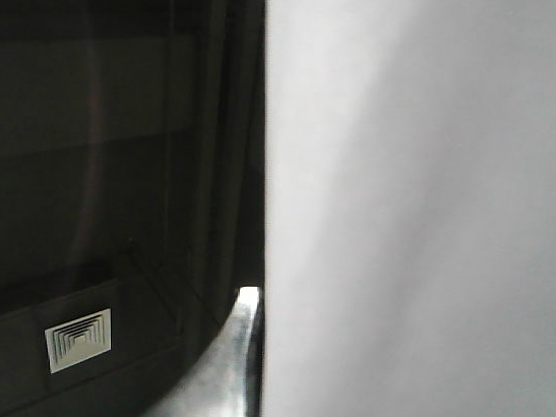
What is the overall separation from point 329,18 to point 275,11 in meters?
0.012

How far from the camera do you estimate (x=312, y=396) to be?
7.1cm

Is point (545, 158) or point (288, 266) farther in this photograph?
point (288, 266)

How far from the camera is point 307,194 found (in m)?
0.068

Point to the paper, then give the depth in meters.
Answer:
(428, 214), 0.059 meters

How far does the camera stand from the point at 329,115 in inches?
2.50

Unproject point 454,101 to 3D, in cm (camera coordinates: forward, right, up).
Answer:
(5.4, 1.9, 1.1)

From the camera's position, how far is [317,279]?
0.226ft

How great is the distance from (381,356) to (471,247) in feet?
0.062

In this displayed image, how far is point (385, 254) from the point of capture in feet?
0.205

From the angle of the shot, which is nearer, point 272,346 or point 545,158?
point 545,158

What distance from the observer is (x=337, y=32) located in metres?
0.062

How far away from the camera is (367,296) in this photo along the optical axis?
65 millimetres

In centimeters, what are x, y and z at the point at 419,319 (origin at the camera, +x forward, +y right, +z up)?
(6.2, 1.7, -1.3)

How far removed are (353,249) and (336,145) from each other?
0.013 m

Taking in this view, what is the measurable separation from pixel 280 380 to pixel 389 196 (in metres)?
0.033

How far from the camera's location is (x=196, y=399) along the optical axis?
72mm
